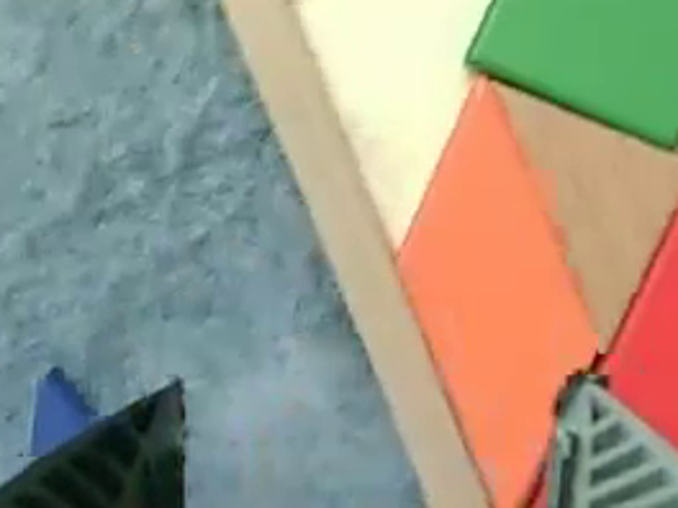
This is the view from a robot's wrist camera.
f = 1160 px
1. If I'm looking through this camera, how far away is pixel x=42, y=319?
8.0 inches
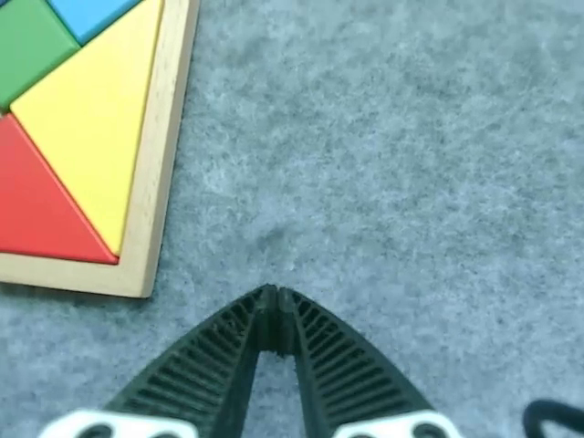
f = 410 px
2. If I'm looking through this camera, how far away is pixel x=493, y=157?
5.3 inches
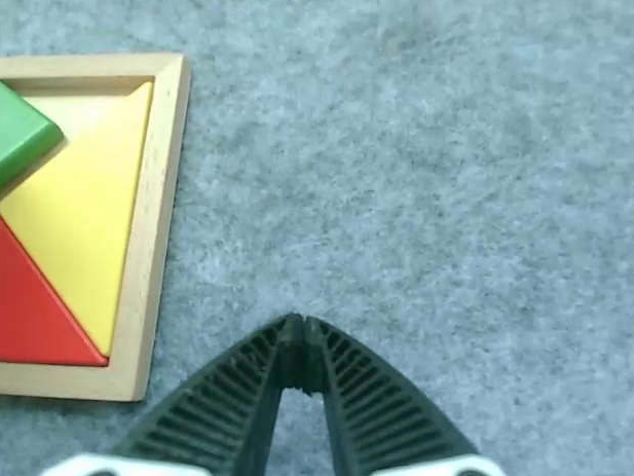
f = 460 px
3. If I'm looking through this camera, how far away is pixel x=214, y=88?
6.8 inches
